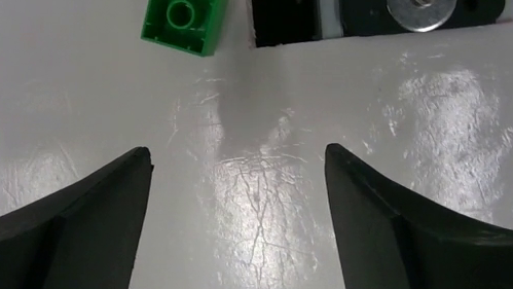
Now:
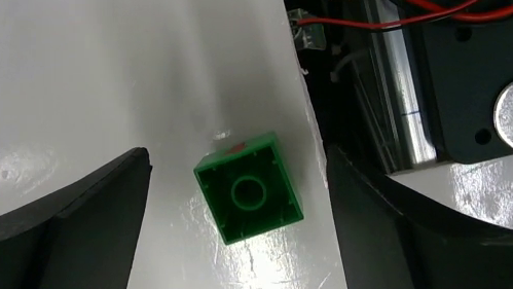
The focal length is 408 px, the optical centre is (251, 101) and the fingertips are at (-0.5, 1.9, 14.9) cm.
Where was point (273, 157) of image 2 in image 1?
[213, 1]
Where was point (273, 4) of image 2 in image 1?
out of view
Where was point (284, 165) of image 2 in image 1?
[219, 12]
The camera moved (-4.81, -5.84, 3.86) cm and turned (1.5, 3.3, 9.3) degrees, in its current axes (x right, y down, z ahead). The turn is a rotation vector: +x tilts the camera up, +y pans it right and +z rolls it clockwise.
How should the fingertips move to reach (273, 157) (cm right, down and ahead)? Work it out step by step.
Same point in image 1: (213, 1)
Lens distortion: small
Corrected for the turn = (213, 1) rotated by (-1.5, -3.3, -9.3) degrees = (175, 21)
Disparity in y = 21 - 157 = -136 px
Pixels from centre = 21 - 101 = -80 px
Depth = (focal length * move down - pixels from centre * move ahead) / disparity = (408 * (-5.84) - (-80) * 3.86) / (-136) = (-2382.72 - (-308.8)) / (-136) = -2073.92 / (-136) = 15.2 cm
Right of the camera = (x - centre x) * depth / focal length = (273 - 251) * 15.2 / 408 = 0.8 cm
Down from the camera = (y - centre y) * depth / focal length = (157 - 101) * 15.2 / 408 = 2.1 cm
From the fingertips = (right, down, depth) - fingertips = (0.8, 2.1, 15.2) - (-0.5, 1.9, 14.9) = (1.3, 0.2, 0.3) cm
Between the fingers? yes
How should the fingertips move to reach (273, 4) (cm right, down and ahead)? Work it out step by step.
Same point in image 1: out of view, so can't triangulate
Depth by eye: about 16.0 cm
Right of the camera = (x - centre x) * depth / focal length = (273 - 251) * 16.0 / 408 = 0.9 cm
Down from the camera = (y - centre y) * depth / focal length = (4 - 101) * 16.0 / 408 = -3.8 cm
From the fingertips = (right, down, depth) - fingertips = (0.9, -3.8, 16.0) - (-0.5, 1.9, 14.9) = (1.4, -5.7, 1.1) cm
Between the fingers? no
